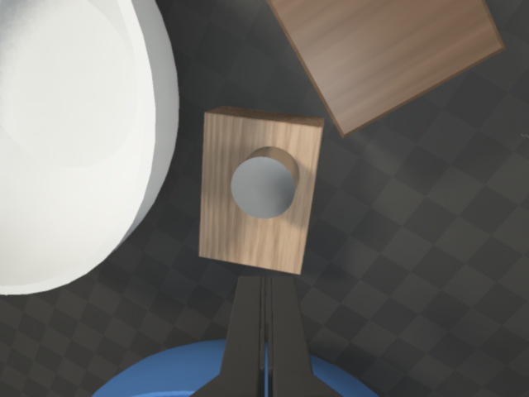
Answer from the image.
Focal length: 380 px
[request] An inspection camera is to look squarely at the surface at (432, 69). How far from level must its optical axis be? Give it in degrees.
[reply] approx. 90°
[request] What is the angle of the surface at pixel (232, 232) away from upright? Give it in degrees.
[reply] approx. 90°
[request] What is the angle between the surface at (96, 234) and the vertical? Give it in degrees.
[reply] approx. 23°
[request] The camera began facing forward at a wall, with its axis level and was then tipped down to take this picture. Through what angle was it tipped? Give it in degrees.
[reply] approx. 68°
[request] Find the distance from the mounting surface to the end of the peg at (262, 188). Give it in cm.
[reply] approx. 2 cm
